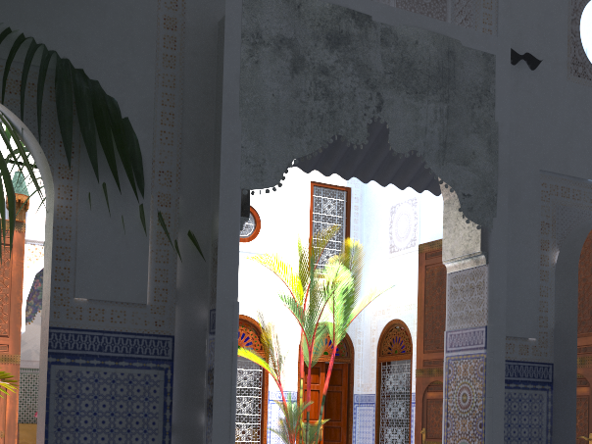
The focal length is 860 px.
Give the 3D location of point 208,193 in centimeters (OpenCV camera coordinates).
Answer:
(-33, -10, 331)

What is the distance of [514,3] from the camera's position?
4.15m

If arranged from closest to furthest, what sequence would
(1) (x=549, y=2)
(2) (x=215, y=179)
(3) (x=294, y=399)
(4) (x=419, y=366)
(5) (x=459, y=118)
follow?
(2) (x=215, y=179)
(5) (x=459, y=118)
(1) (x=549, y=2)
(4) (x=419, y=366)
(3) (x=294, y=399)

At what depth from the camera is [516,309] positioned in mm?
3846

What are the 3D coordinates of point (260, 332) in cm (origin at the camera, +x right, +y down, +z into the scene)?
(-35, 107, 832)

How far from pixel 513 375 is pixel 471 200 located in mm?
863

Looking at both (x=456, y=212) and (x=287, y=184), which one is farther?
(x=287, y=184)

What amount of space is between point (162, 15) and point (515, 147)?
5.47 feet

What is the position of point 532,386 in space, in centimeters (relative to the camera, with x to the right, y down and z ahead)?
(108, 74, 382)

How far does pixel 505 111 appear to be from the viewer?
12.0 ft

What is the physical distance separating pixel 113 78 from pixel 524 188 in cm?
189

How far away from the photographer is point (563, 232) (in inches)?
160

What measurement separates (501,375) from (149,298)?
4.68 feet

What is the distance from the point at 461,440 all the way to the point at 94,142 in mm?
1837

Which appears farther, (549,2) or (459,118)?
(549,2)

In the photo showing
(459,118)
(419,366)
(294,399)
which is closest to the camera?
(459,118)

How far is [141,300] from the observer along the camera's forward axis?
10.1 feet

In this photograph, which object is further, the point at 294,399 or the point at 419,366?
the point at 294,399

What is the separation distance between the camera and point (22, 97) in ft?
9.66

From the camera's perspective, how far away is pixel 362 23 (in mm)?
3397

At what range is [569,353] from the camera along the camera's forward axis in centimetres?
382

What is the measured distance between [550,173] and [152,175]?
6.28ft

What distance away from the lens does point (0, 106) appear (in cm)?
290
